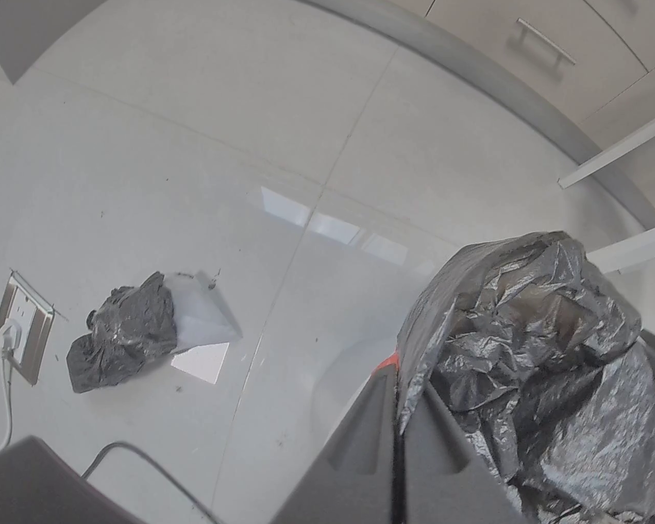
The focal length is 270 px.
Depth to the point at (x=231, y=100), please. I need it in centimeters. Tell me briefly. Somewhere near 39.4cm.
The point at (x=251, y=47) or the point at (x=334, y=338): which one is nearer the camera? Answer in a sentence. I'd say the point at (x=334, y=338).
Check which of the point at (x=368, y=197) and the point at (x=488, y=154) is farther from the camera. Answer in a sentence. My answer is the point at (x=488, y=154).
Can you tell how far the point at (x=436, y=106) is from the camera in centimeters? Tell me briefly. Maybe 46.7cm.
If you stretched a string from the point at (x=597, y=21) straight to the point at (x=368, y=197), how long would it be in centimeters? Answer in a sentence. I get 56.0cm.
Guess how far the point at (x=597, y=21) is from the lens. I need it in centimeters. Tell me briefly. Maybe 19.2cm.
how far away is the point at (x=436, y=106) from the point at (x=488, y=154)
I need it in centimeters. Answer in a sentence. It's about 15.2cm.
